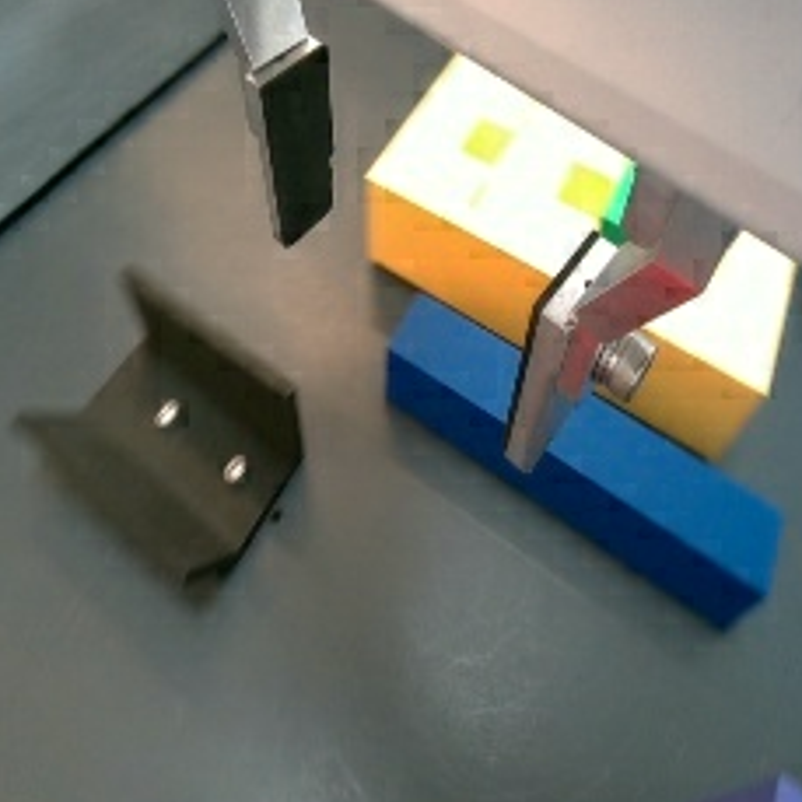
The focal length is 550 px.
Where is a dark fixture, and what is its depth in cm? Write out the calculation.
Position in the image: (166, 436)
Opposite edges: (104, 386), (272, 513)
Apparent size = √((272 − 104)² + (513 − 386)²) = 211 px
Real size ≈ 12.1 cm
Distance from the camera = focal length × real size ÷ apparent size = 550 × 12.1 ÷ 211 = 31.5 cm
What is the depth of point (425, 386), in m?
0.295
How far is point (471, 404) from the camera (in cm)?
28.1
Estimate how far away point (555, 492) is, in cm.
28.3
